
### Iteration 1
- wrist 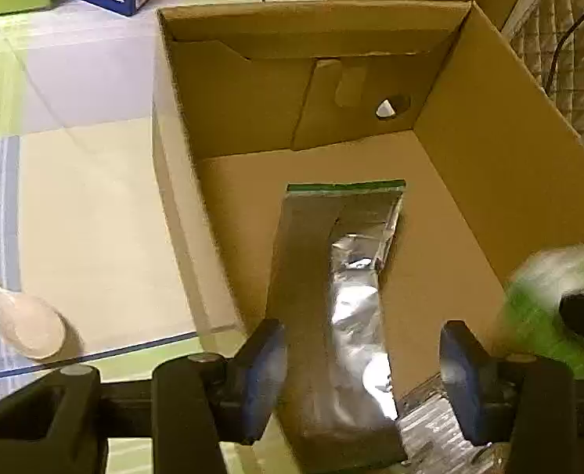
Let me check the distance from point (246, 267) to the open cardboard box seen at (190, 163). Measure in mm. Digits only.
140

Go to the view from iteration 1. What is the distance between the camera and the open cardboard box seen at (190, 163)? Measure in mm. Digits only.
235


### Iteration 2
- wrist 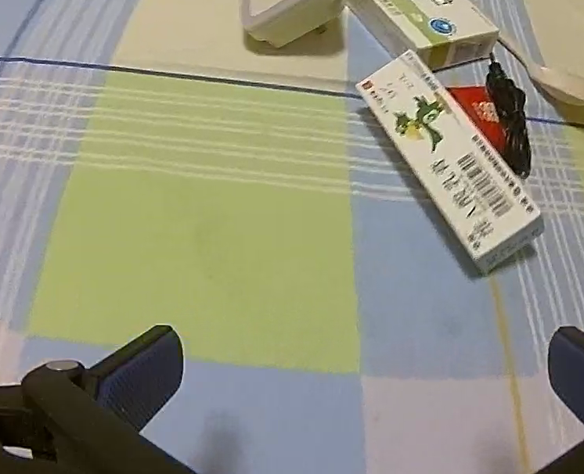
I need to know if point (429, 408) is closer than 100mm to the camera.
No

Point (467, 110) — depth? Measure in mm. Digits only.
317

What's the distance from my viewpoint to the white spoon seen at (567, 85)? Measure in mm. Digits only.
346

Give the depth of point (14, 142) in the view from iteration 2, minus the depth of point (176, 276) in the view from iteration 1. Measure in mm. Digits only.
-61

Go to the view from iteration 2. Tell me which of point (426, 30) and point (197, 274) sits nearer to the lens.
point (197, 274)

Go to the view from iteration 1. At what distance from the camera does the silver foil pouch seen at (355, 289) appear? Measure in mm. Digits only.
298

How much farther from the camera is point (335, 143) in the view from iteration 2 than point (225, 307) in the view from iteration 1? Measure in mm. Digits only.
104

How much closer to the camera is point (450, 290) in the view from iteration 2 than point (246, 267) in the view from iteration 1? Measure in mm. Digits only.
93

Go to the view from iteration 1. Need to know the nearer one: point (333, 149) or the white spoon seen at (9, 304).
white spoon seen at (9, 304)

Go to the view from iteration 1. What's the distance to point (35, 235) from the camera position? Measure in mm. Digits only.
349

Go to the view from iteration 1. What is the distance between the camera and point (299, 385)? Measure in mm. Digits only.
286

